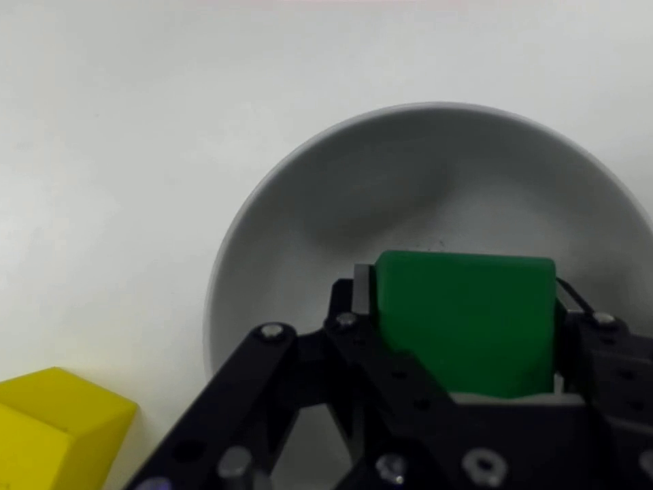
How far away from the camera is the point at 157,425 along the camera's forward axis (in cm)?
25.3

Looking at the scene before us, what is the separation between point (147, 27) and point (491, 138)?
0.20m

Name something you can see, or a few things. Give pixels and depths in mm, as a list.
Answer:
- green cube (469, 320): 140 mm

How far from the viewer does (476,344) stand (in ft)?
0.46

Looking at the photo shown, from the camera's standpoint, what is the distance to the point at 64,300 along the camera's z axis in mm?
264

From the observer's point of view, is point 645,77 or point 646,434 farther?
point 645,77

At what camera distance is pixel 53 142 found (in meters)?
0.27

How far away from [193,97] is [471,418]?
22.9 cm

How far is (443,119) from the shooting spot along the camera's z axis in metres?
0.16

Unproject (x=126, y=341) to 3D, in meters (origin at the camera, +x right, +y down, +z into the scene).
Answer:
(-0.100, 0.048, 0.258)

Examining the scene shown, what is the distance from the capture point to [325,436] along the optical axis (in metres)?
0.20

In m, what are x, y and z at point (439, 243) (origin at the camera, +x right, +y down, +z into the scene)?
(0.051, 0.000, 0.224)

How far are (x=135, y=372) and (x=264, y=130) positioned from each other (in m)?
0.14

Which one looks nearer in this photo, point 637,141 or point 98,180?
point 637,141

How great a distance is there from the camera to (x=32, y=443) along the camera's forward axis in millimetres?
207

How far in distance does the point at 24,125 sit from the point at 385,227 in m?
0.20

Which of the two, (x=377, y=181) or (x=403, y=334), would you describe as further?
(x=377, y=181)

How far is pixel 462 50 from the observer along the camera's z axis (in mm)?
248
